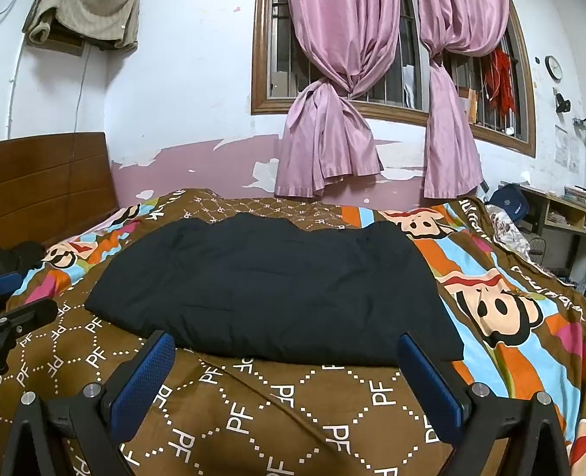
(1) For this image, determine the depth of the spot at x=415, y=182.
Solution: About 1.252 metres.
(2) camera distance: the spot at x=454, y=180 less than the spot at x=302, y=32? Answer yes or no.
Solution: No.
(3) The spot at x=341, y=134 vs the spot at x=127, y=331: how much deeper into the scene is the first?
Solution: About 0.827 metres.
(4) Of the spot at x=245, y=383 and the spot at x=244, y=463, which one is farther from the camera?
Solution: The spot at x=245, y=383.
